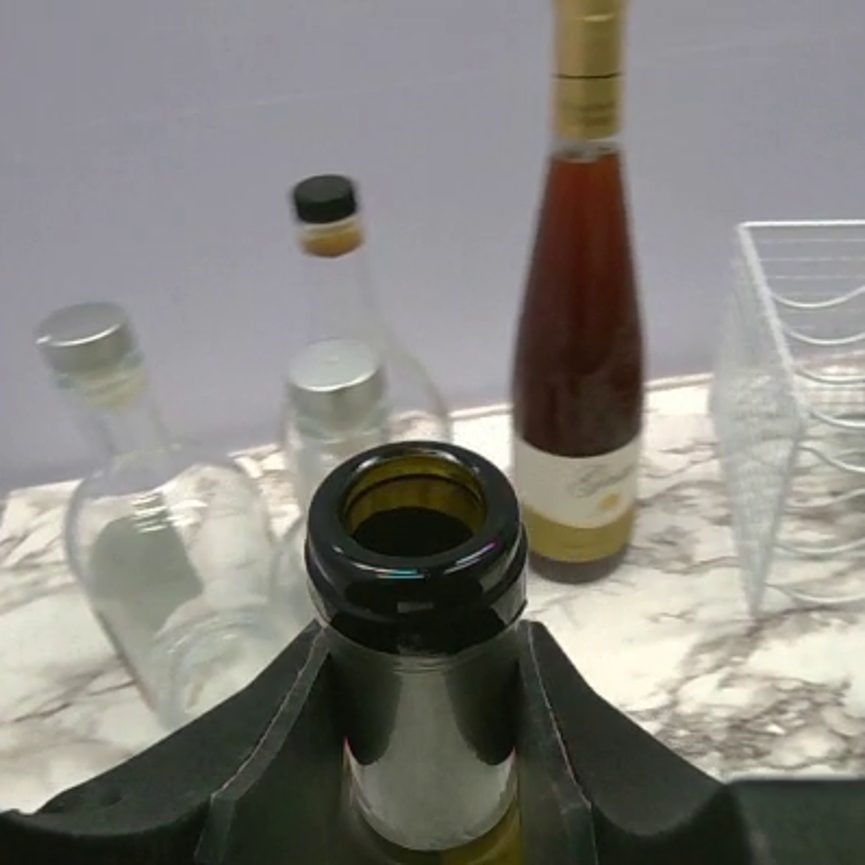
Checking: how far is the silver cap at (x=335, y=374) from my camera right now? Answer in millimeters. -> 284 millimeters
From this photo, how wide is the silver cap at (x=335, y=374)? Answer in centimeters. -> 3.3 centimeters
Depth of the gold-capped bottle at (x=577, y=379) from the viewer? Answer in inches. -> 16.9 inches
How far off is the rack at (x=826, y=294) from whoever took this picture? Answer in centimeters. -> 58.3 centimeters
